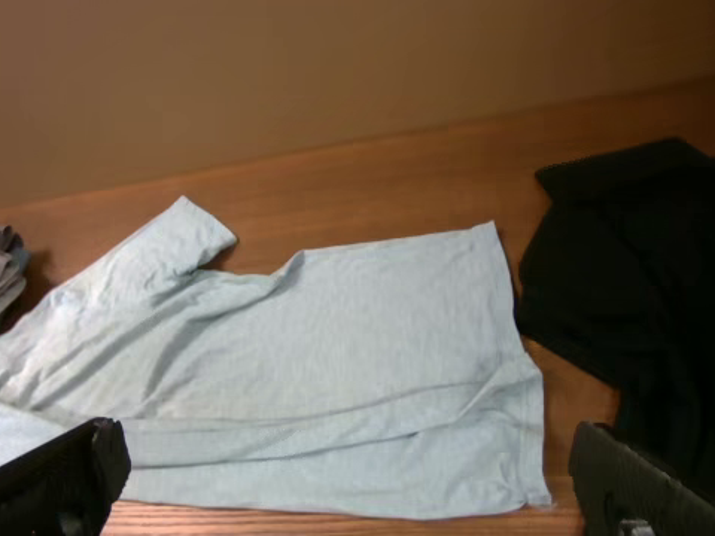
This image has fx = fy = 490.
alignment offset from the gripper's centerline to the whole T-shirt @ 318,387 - left 33 millimetres and down 245 millimetres
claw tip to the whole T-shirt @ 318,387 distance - 408 millimetres
